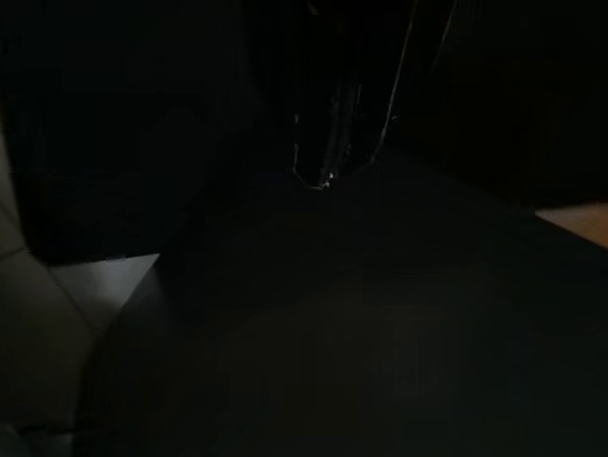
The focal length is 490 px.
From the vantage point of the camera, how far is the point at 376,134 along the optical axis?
87 millimetres

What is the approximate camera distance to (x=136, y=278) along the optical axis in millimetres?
758

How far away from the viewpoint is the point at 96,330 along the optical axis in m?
0.773

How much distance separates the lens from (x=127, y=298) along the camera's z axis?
2.514 feet

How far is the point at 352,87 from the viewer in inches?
3.04

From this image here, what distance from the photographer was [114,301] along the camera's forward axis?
0.763 m
